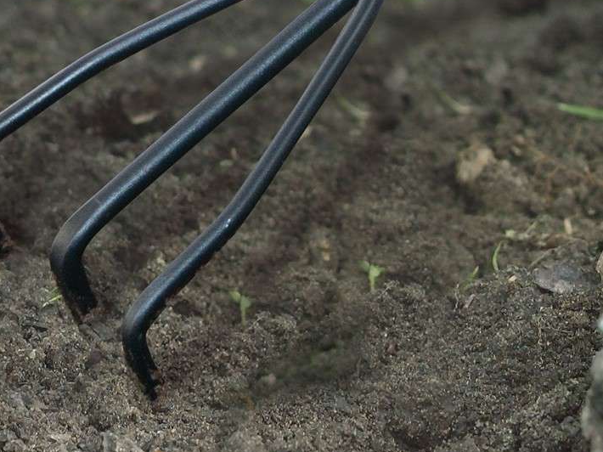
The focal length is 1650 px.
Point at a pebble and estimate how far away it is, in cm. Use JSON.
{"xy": [563, 278], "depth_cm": 56.3}
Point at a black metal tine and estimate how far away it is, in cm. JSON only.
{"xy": [258, 173], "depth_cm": 51.4}
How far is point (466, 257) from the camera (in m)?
0.593
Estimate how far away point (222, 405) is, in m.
0.548
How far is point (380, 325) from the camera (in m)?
0.566
